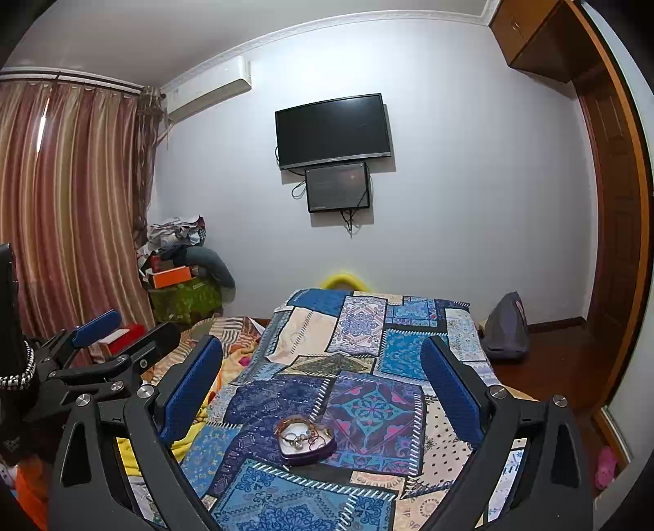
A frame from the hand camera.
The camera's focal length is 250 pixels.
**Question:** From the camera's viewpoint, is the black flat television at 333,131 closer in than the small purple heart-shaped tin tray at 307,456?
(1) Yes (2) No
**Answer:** 2

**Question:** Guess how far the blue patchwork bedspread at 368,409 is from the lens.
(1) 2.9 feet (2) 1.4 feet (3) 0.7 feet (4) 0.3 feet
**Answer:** 2

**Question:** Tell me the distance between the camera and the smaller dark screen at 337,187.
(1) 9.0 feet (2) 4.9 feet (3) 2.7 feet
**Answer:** 2

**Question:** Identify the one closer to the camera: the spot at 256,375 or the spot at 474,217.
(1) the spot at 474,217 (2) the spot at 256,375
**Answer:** 2

